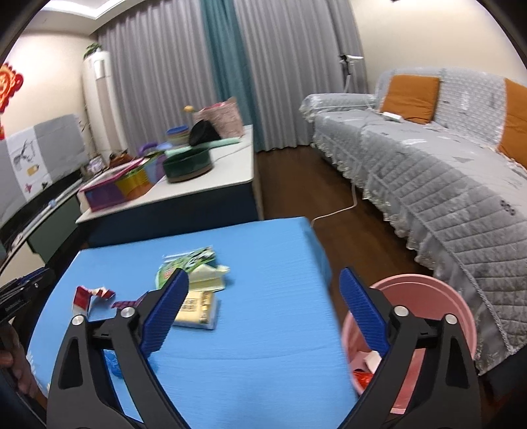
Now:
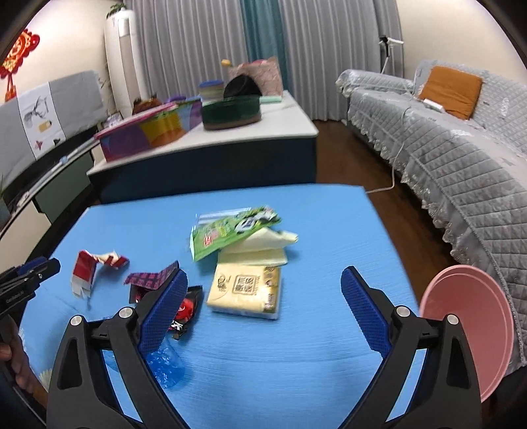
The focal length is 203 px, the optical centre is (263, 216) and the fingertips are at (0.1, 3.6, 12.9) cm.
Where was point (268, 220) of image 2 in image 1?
[206, 258]
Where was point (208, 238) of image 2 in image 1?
[168, 273]
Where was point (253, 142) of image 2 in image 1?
[202, 193]
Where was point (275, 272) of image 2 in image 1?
[210, 295]
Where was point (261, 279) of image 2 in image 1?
[199, 300]
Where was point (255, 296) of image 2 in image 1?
[195, 311]
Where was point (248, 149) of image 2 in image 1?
[199, 199]
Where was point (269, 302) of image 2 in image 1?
[204, 316]
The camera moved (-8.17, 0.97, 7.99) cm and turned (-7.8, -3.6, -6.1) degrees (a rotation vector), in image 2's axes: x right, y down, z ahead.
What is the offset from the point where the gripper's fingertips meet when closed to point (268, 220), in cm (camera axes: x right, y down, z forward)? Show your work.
Match in image 1: (206, 258)
Lens distortion: too large to triangulate
Depth ≈ 24.7 cm
Right of the camera = (x - centre x) × depth / focal length = (268 - 263) × 24.7 / 203 = 0.6 cm
Down from the camera = (y - centre y) × depth / focal length = (220 - 216) × 24.7 / 203 = 0.5 cm
From the fingertips = (right, down, depth) - fingertips = (0.6, 0.5, 24.7) - (0.1, 3.6, 12.9) = (0.5, -3.1, 11.8) cm
Would the fingertips close on that exact spot? no
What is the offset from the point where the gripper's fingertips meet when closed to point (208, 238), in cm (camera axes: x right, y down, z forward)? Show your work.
Match in image 1: (168, 273)
Lens distortion: too large to triangulate
Depth ≈ 25.6 cm
Right of the camera ≈ -7.1 cm
Down from the camera ≈ 2.8 cm
From the fingertips = (right, down, depth) - fingertips = (-7.1, 2.8, 25.6) - (0.1, 3.6, 12.9) = (-7.2, -0.8, 12.7) cm
Would the fingertips close on that exact spot? no
